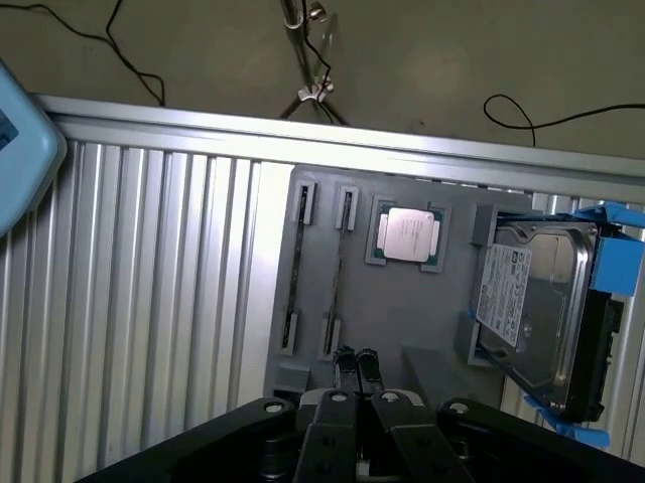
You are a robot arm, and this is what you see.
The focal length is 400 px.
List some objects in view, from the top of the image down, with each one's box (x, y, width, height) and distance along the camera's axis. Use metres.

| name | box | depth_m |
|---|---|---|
| black cable | [0, 0, 165, 106] | 1.153 |
| metal tripod stand | [279, 0, 70, 126] | 0.778 |
| light blue plastic device | [0, 60, 67, 177] | 0.310 |
| gray plastic tray | [267, 168, 264, 238] | 0.341 |
| silver computer processor | [376, 207, 63, 55] | 0.325 |
| hard drive | [474, 217, 148, 206] | 0.217 |

